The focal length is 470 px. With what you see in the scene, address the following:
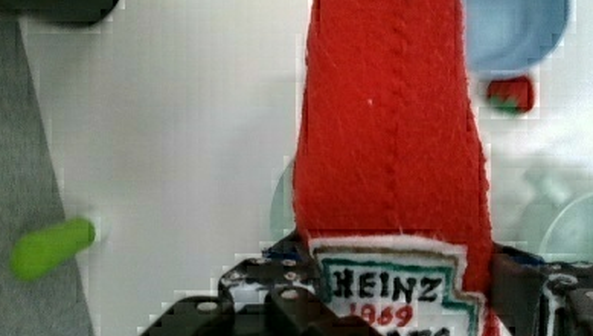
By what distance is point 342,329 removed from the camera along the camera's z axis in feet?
0.286

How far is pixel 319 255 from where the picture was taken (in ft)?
0.452

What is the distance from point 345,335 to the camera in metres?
0.085

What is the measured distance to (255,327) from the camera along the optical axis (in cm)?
10.6

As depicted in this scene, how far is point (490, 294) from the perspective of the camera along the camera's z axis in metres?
0.145

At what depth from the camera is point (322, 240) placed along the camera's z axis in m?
0.139

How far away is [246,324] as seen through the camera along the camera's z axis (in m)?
0.107

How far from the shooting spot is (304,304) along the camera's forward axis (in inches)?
4.16
